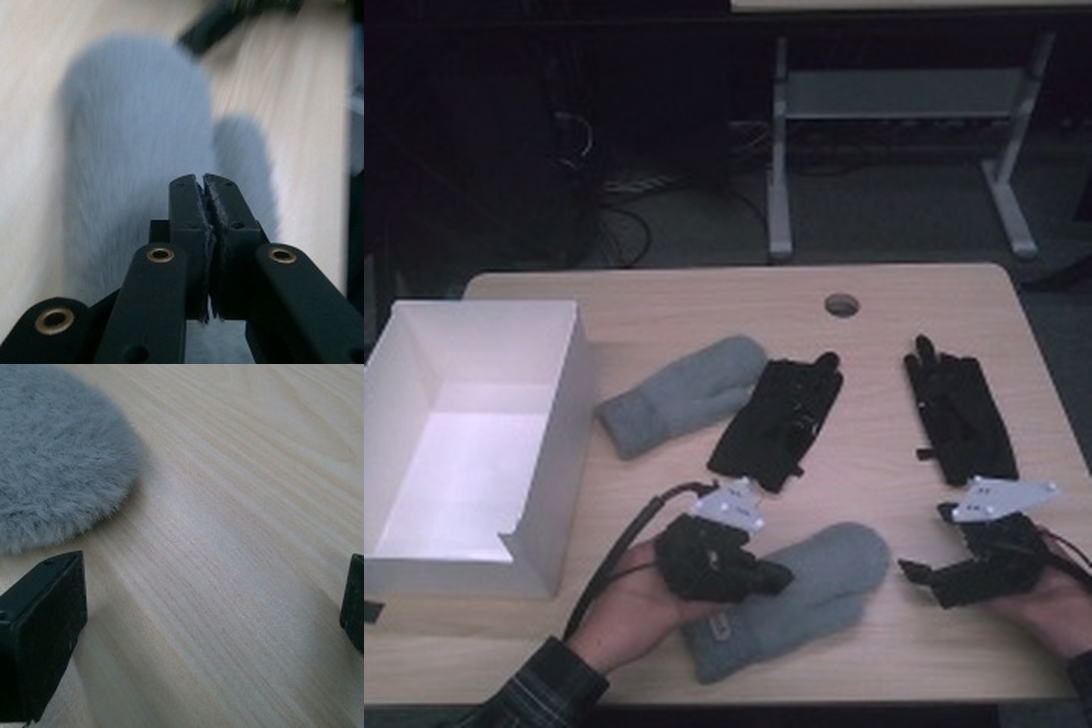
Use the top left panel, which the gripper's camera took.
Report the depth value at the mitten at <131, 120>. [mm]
The depth is 153 mm.
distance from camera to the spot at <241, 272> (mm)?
Close to 81 mm.
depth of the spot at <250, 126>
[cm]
The spot at <250, 126> sits about 18.2 cm away.
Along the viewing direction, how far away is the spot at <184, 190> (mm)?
104 mm, roughly.
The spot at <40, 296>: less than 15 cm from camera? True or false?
True.
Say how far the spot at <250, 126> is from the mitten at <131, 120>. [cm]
Looks like 6.8 cm.
